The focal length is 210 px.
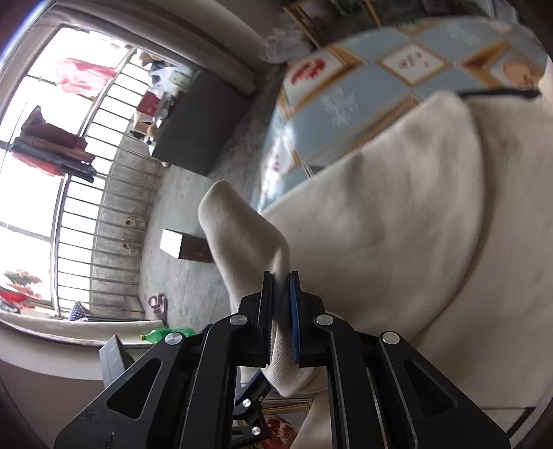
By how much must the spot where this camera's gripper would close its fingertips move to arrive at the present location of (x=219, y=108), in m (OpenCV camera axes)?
(-0.340, -0.681, 0.863)

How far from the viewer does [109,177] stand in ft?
4.765

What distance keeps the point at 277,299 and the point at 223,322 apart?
0.135ft

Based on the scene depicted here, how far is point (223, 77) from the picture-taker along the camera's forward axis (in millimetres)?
980

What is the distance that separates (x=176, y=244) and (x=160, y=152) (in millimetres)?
472

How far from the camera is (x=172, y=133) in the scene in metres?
0.890

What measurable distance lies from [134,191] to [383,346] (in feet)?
7.285

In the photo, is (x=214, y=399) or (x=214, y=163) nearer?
(x=214, y=399)

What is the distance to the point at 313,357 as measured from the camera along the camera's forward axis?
66 mm

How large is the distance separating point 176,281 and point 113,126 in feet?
5.060

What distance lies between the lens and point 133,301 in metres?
1.654

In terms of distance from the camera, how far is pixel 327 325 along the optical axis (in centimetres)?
7.5

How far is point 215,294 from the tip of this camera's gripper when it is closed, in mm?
931

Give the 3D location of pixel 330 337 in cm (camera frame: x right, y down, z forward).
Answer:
(1.8, 4.0, 7.0)

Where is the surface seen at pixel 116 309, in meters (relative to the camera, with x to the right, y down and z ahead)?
(-1.737, 0.863, 1.601)

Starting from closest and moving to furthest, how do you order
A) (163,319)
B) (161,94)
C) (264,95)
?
(161,94) → (264,95) → (163,319)

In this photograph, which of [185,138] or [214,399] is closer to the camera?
[214,399]

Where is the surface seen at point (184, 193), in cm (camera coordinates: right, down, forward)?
(-64.6, -22.6, 129.8)

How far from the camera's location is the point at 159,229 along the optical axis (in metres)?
1.492

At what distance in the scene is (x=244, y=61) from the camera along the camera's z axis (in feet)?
3.433

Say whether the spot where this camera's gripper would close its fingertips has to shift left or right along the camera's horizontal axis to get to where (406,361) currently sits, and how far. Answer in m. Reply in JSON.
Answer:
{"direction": "right", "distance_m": 0.042}

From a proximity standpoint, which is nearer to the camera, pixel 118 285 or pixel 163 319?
pixel 163 319

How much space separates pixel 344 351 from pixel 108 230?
7.312 ft

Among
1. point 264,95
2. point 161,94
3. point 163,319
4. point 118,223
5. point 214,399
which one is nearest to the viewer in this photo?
point 214,399

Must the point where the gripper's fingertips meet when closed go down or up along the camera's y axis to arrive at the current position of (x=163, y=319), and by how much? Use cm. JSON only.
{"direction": "down", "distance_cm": 63.5}

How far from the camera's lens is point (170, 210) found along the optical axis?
1400 mm
